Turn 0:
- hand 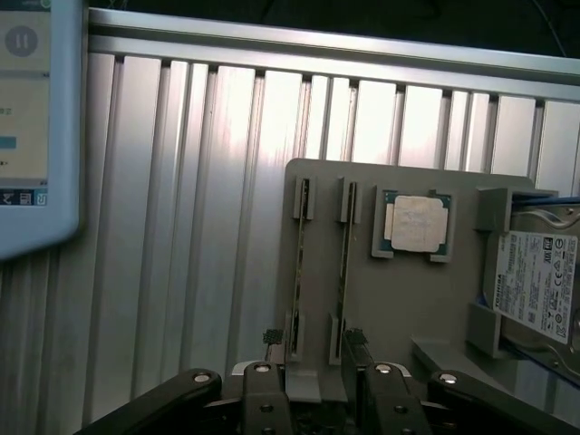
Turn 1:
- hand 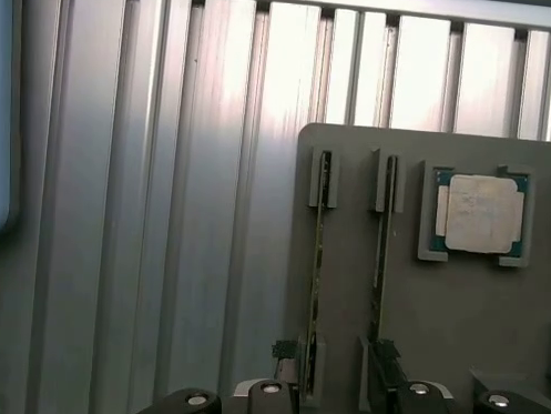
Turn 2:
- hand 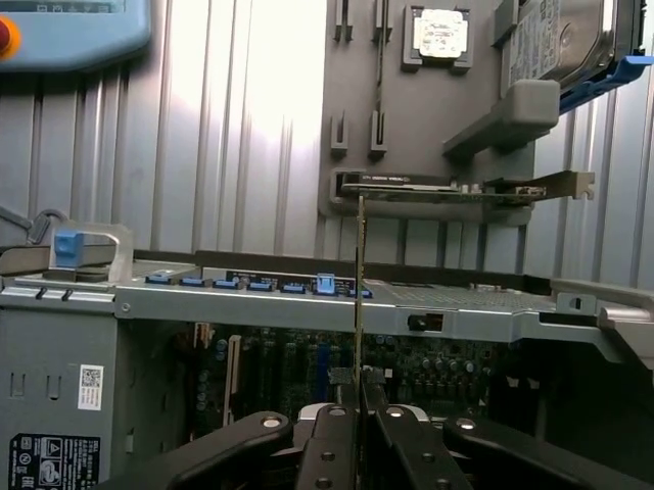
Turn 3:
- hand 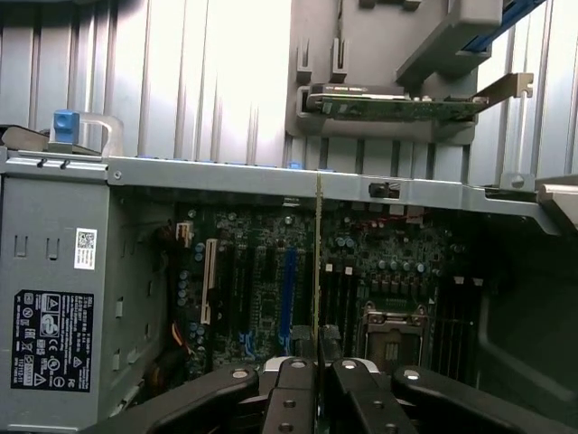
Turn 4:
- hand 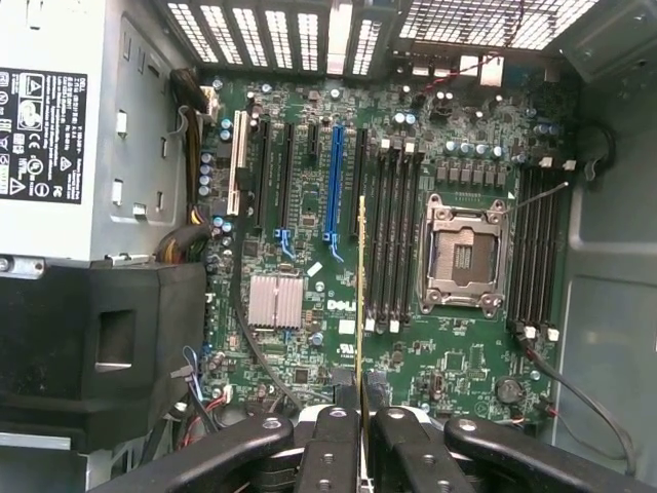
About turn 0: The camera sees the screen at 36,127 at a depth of 26.7 cm.
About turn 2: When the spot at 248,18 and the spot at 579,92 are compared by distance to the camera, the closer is the spot at 579,92.
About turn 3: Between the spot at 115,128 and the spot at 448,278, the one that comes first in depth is the spot at 115,128.
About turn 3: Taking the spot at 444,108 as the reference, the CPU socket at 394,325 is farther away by 5.5 cm.
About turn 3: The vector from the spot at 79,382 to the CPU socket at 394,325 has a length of 28.5 cm.
